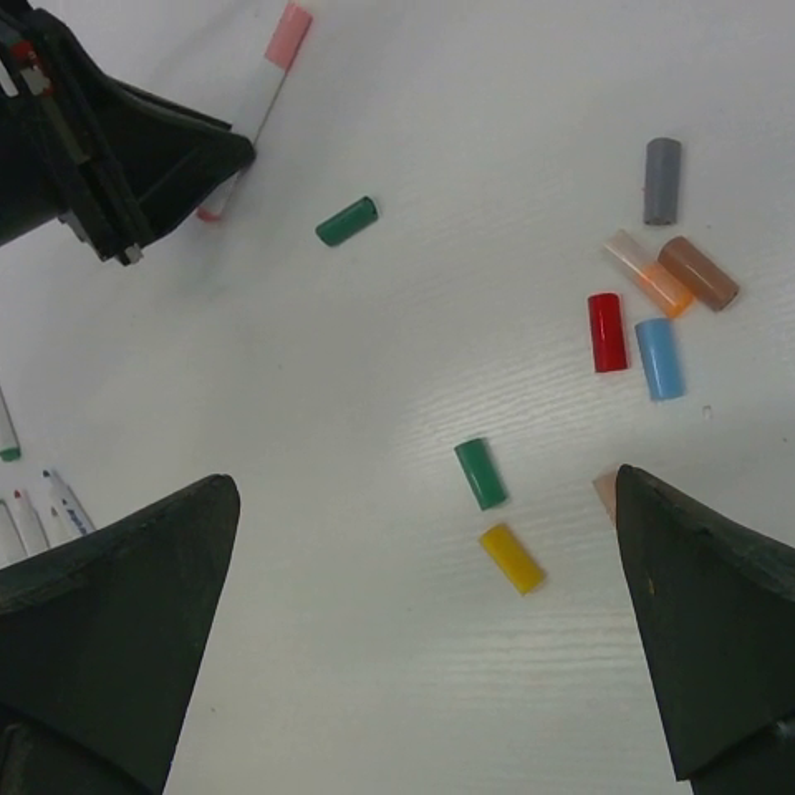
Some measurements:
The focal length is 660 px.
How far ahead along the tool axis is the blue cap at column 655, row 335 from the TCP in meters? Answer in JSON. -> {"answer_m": 0.095}
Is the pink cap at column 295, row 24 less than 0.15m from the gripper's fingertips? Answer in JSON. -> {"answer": false}
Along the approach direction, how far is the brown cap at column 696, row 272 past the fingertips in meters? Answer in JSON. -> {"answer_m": 0.107}
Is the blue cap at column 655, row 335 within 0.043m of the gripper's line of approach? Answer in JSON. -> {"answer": false}
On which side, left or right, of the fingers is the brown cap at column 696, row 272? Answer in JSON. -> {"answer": "right"}
